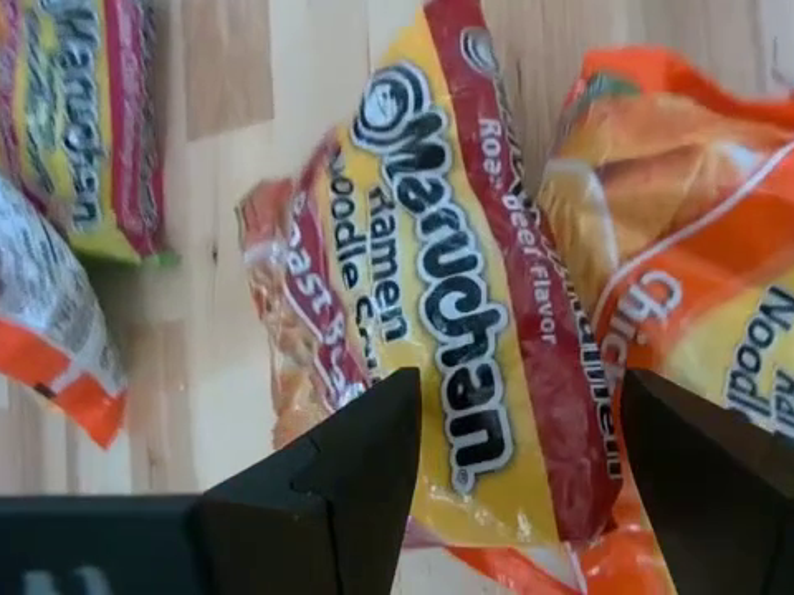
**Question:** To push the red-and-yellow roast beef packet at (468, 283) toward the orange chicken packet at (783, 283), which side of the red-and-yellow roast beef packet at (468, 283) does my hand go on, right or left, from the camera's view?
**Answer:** Left

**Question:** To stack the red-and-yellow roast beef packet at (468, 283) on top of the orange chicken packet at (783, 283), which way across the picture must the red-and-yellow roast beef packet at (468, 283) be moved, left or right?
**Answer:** Right

